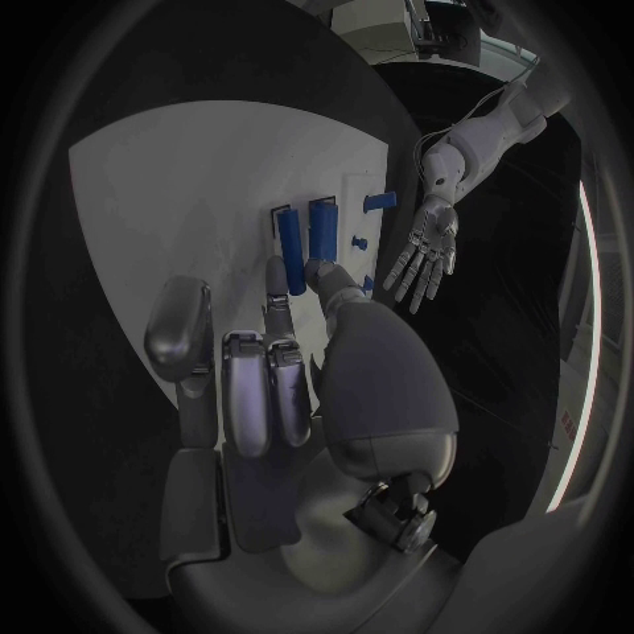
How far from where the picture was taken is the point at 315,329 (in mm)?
240

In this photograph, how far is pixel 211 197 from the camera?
0.315ft

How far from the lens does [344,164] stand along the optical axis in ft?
0.603

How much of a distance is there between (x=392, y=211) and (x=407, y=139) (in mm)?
184

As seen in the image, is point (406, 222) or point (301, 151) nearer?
point (301, 151)

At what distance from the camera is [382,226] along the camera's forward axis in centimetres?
34.4

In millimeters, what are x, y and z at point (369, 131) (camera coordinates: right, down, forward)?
(85, -223, 204)

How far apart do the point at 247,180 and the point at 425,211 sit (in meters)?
0.357

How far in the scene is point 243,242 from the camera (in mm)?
126

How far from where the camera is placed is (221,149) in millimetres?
88

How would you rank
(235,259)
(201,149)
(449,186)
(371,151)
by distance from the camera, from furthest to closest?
(449,186)
(371,151)
(235,259)
(201,149)

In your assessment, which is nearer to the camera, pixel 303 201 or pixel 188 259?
pixel 188 259

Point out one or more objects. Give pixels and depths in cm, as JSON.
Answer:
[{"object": "narrow blue bar", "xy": [321, 229], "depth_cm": 15.2}]

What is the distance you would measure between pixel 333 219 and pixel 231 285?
0.099m

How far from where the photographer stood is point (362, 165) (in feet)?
0.699

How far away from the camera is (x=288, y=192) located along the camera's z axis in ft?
0.464

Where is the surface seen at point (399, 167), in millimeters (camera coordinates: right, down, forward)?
(206, -285, 337)

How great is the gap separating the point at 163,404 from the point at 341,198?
25.0 cm
